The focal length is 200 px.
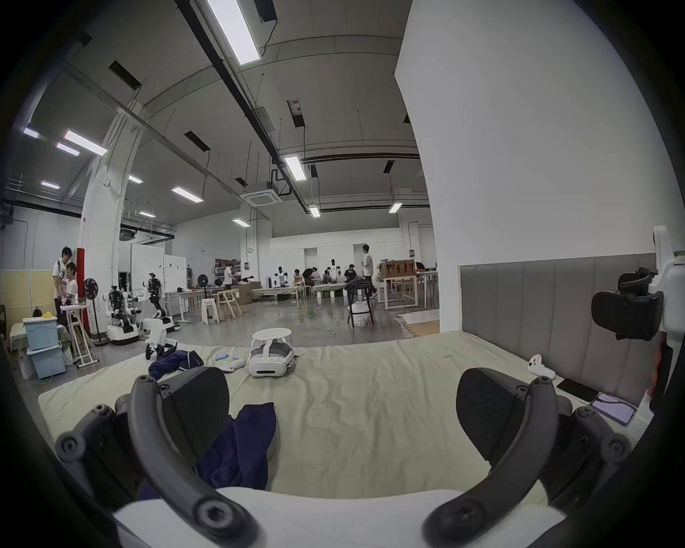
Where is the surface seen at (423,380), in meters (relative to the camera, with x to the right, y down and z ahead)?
(0.276, 0.362, 0.598)

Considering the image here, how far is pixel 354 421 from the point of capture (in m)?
0.439

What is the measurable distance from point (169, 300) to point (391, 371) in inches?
202.29

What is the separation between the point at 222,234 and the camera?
7.576 meters

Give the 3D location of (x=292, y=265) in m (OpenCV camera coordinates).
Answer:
(-1.914, -0.366, 7.588)

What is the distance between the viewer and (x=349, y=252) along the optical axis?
25.354 feet

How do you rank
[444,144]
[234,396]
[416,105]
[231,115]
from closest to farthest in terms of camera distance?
[234,396] < [444,144] < [416,105] < [231,115]

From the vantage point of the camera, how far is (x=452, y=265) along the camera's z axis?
50.21 inches

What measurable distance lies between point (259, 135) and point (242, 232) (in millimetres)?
5299

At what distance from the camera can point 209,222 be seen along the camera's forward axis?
7661mm

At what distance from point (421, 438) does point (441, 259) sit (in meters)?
1.342

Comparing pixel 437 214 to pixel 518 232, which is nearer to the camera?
pixel 518 232

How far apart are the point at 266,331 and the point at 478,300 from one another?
147.2 cm

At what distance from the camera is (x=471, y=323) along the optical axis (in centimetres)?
94.6

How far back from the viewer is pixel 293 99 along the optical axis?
12.622 ft

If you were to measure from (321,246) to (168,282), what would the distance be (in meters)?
5.388

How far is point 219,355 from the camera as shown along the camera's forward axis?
0.895 m

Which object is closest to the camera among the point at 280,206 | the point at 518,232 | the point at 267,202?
the point at 518,232

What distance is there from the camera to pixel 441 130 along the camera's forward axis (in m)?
1.072

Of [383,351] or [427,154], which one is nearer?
[383,351]

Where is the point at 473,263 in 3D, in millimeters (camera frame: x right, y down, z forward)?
(747, -67, 1002)

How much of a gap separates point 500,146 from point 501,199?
252 mm

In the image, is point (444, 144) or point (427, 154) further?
point (427, 154)
